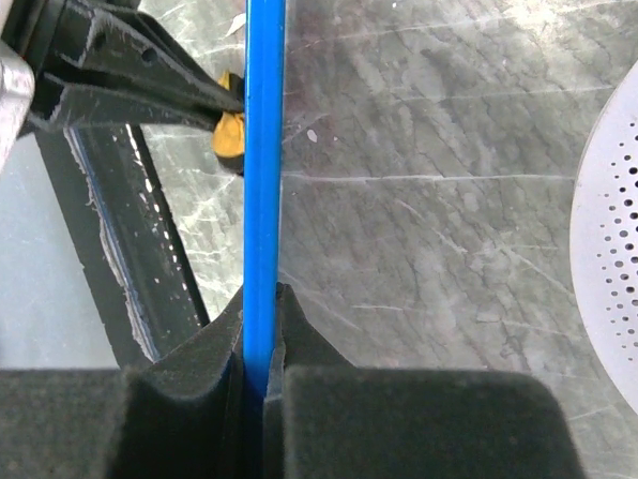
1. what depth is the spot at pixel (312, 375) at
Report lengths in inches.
roughly 1.3 inches
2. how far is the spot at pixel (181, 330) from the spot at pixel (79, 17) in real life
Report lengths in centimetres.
roughly 25.3 centimetres
